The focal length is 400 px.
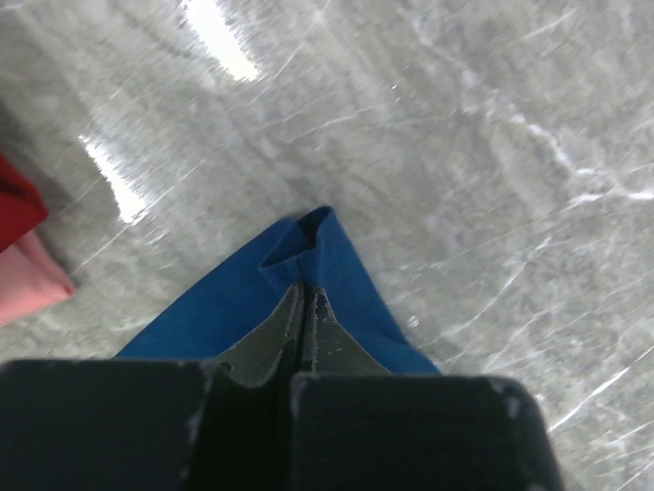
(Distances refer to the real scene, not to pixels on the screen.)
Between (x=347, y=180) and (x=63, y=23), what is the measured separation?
0.133 meters

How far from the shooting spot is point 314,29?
17.2cm

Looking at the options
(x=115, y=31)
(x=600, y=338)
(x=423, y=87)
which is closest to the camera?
(x=115, y=31)

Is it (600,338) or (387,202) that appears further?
(600,338)

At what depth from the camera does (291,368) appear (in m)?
0.077

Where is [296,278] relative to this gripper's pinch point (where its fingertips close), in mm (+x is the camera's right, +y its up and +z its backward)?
(-5, 6, -6)

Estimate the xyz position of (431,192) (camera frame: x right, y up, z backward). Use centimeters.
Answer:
(5.5, 2.9, -20.7)

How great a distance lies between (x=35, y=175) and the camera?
0.560ft

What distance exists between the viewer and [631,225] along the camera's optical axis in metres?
0.238

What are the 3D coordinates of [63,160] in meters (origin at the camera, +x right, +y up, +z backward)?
(-0.113, 0.038, -0.171)

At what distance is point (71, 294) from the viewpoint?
17.8cm

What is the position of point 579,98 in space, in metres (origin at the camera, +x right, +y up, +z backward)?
(0.132, 0.078, -0.205)

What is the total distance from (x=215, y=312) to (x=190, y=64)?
115mm

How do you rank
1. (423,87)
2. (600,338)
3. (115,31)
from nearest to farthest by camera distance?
(115,31), (423,87), (600,338)

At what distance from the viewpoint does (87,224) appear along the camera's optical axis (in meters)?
0.181

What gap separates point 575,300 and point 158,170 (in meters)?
0.251

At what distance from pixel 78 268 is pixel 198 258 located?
0.182ft

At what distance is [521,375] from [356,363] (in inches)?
8.94

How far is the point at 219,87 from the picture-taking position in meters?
0.173

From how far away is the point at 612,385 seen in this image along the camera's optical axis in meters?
0.280

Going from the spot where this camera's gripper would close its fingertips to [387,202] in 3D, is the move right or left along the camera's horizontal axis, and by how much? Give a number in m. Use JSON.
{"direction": "right", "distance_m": 0.038}

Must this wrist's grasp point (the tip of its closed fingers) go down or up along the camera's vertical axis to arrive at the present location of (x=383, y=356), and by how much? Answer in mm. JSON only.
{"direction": "down", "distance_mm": 46}

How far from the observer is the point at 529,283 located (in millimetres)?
238

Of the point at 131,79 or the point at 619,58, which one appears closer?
the point at 131,79

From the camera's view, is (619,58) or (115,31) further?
(619,58)

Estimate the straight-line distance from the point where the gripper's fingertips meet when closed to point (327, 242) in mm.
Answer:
57
